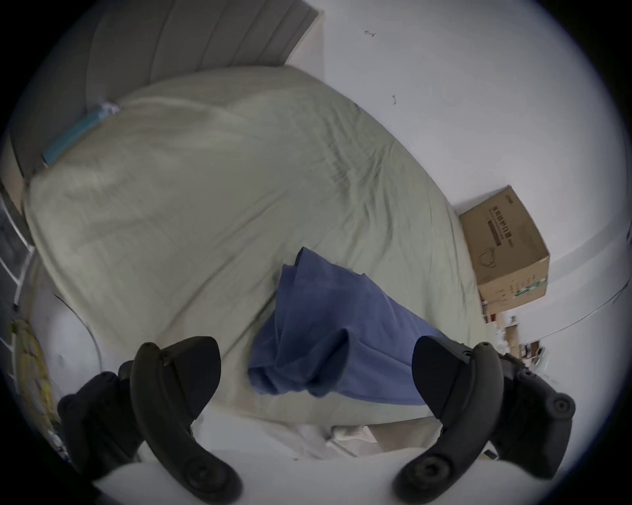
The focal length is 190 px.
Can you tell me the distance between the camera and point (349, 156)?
1.316 ft

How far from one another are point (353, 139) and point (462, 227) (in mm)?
1092

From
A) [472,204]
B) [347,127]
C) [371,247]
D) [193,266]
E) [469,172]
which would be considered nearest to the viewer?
[193,266]

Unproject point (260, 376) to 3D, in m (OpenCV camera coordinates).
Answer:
(-0.047, 0.105, 0.132)

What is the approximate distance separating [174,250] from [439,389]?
211 millimetres

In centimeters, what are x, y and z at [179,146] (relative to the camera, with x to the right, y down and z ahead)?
(-18.2, -14.2, 17.8)

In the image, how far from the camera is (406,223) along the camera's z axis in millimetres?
422

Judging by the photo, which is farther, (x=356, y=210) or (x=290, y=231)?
(x=356, y=210)

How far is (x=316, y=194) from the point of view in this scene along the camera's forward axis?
278 mm

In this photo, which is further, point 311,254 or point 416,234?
point 416,234

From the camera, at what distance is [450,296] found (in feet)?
1.462

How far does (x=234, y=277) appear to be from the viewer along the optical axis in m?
0.164

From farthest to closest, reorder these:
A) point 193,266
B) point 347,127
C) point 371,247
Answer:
point 347,127 > point 371,247 > point 193,266

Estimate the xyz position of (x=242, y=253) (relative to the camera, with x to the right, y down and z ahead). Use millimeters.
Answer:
(-74, 0, 179)

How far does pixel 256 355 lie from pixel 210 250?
0.105 metres

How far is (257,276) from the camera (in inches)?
7.01

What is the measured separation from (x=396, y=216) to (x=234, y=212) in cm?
34.9

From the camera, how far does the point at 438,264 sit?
46.7cm

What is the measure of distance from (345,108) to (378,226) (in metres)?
0.601

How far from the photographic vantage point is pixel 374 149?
533mm

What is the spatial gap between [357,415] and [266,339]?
158mm

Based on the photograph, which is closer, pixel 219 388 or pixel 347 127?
pixel 219 388

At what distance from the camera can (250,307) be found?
0.530ft
